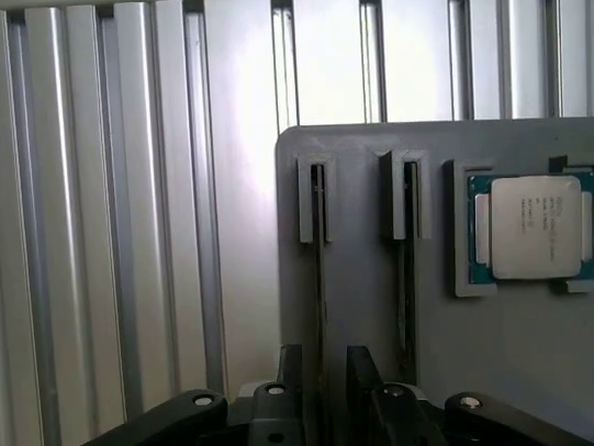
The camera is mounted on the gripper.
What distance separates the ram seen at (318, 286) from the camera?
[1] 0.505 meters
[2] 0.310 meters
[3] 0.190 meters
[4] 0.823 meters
[3]

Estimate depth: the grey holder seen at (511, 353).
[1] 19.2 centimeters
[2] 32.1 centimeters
[1]

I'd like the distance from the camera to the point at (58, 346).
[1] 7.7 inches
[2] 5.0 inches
[1]

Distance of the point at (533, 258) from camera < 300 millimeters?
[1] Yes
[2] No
[1]

